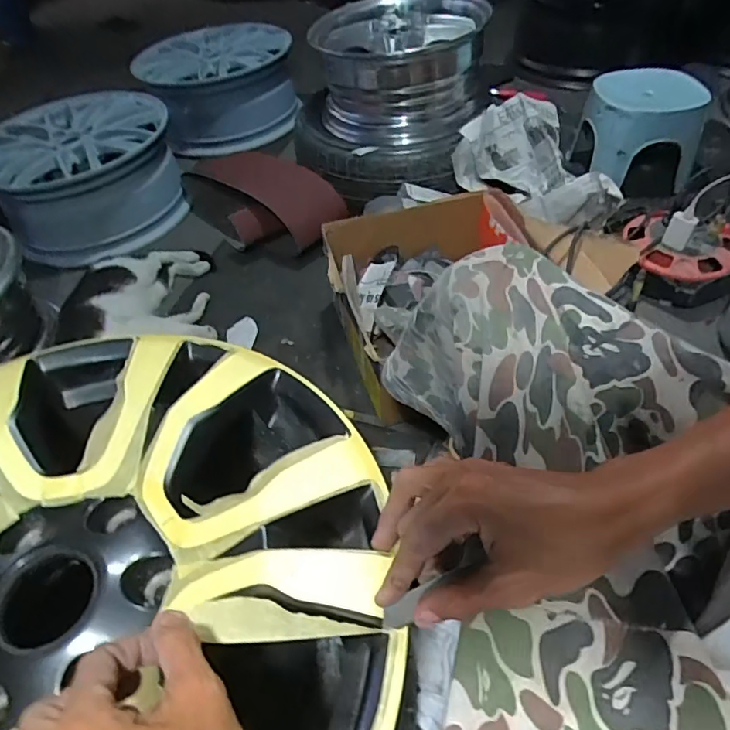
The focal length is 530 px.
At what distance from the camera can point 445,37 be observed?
1.16 meters

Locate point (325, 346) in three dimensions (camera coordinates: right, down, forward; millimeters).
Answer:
(-76, -36, 1039)

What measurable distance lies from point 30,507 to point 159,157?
1096mm

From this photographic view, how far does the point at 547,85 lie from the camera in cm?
172.9

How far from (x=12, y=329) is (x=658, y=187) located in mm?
1531

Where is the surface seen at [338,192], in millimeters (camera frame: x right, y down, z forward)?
(-61, -394, 1212)

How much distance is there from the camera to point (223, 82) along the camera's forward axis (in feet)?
4.88

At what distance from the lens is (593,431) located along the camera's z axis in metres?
0.37

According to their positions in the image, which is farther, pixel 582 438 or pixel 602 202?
pixel 602 202

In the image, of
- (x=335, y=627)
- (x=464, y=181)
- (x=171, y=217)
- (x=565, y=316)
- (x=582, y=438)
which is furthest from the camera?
(x=171, y=217)

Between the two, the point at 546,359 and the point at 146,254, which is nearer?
the point at 546,359

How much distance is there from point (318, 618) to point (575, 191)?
101.0 centimetres

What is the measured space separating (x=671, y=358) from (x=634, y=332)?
0.106ft

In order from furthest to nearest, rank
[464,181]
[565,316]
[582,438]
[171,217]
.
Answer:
1. [171,217]
2. [464,181]
3. [565,316]
4. [582,438]

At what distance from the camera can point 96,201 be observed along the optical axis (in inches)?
50.19

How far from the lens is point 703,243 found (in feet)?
3.24

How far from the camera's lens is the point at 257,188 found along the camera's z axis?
3.941ft

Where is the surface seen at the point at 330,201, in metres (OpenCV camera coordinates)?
(-0.077, -0.365, 1.185)

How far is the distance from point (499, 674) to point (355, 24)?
4.486 feet

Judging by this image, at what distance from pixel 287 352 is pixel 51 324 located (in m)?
0.48

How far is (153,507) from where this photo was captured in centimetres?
41.2

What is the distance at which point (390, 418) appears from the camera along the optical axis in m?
0.88
